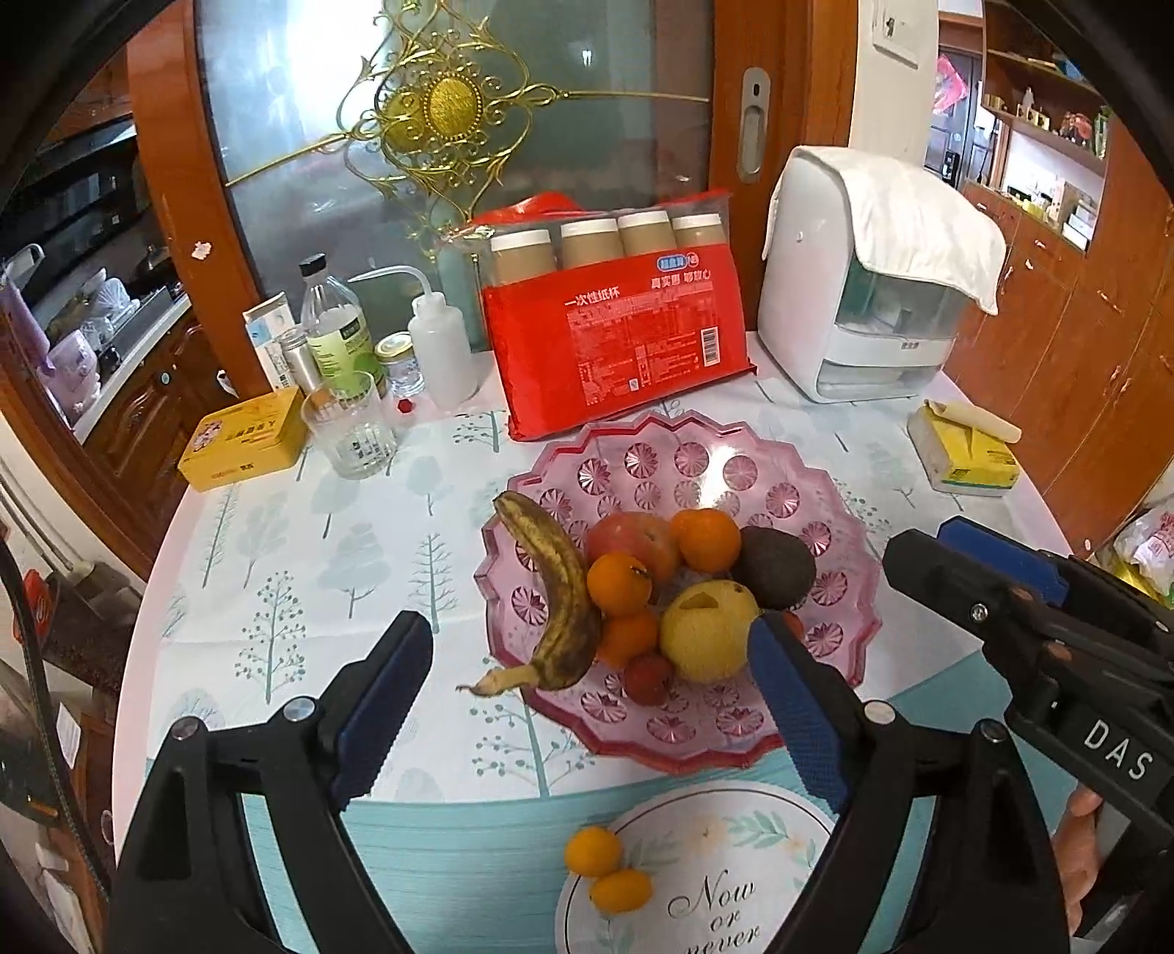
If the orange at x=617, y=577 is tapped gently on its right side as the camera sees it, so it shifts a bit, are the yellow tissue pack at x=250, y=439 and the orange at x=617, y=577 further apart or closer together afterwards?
closer together
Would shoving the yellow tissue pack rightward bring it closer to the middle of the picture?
yes
